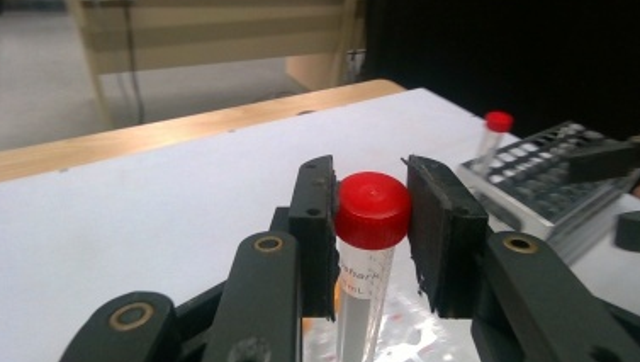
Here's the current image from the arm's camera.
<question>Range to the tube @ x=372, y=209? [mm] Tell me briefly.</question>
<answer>The tube @ x=372, y=209 appears at a camera distance of 95 mm.</answer>
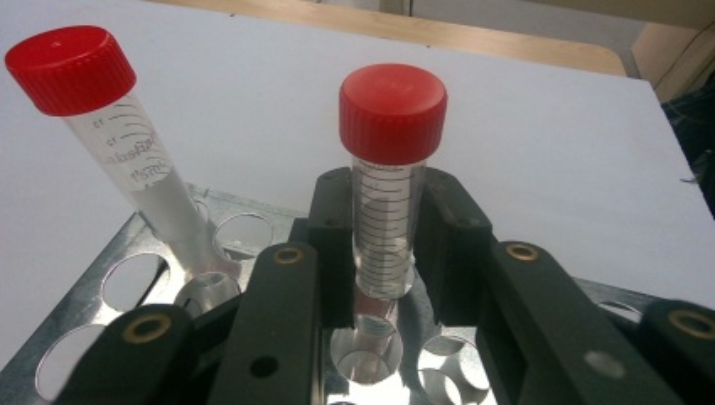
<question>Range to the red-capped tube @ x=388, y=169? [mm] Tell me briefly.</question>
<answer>The red-capped tube @ x=388, y=169 appears at a camera distance of 73 mm.</answer>
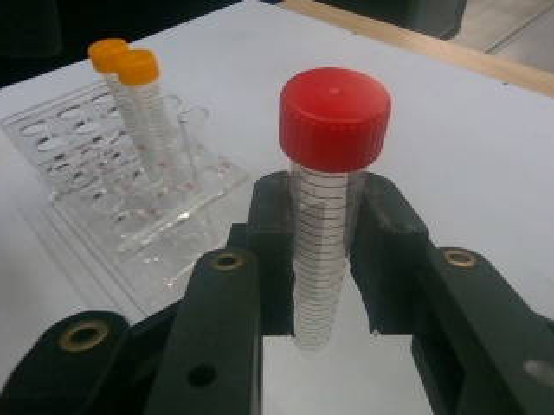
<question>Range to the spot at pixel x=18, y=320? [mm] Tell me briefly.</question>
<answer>The spot at pixel x=18, y=320 appears at a camera distance of 232 mm.</answer>
